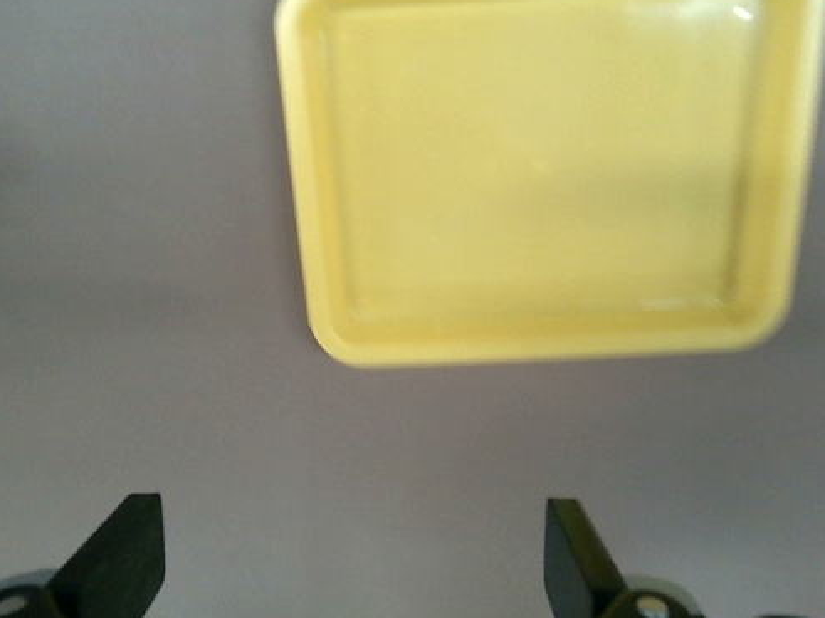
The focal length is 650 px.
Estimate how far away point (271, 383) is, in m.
0.50
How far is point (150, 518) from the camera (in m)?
0.14
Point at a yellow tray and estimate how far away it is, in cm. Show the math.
Pixel: (551, 145)
Edges: (292, 172), (810, 138)
Apparent size = √((810 − 292)² + (172 − 138)²) = 519 px
Real size ≈ 33.4 cm
Depth = focal length × real size / apparent size = 650 × 33.4 / 519 = 41.8 cm
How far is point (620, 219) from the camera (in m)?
0.46
